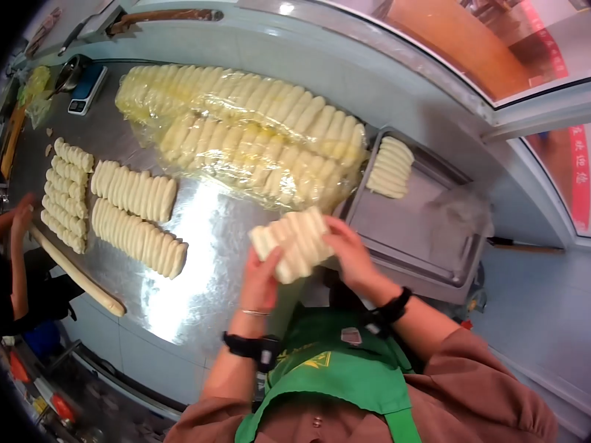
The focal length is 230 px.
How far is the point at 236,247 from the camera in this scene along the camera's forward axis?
55.3 centimetres

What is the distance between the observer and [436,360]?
9.48 inches

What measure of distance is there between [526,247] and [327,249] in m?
1.427

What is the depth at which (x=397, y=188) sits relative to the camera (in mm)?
538

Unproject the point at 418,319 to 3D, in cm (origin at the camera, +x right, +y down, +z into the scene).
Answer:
(20.5, 16.7, 31.6)

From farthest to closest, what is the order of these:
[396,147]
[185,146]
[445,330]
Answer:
[396,147], [185,146], [445,330]

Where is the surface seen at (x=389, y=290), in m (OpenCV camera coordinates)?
(0.159, 0.118, 0.352)

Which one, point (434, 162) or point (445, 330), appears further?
point (434, 162)

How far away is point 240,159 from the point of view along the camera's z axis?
472mm

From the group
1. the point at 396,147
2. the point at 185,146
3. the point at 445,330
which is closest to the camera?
the point at 445,330

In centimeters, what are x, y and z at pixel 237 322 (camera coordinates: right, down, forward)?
(-10.2, 17.2, 35.6)

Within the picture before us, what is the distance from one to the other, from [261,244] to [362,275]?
18.3 centimetres

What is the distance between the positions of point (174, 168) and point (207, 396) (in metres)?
0.519

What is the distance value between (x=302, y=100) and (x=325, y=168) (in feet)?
0.560

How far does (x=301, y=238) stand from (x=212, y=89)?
40.0 centimetres

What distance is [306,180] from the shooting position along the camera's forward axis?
48.3cm

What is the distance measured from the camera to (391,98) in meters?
0.405

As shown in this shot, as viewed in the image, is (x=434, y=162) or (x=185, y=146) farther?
(x=434, y=162)

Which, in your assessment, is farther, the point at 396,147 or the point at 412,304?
the point at 396,147

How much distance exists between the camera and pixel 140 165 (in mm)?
504

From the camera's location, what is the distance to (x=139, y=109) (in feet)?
1.449

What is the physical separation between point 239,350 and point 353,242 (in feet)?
0.912

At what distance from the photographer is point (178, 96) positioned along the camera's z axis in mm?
439
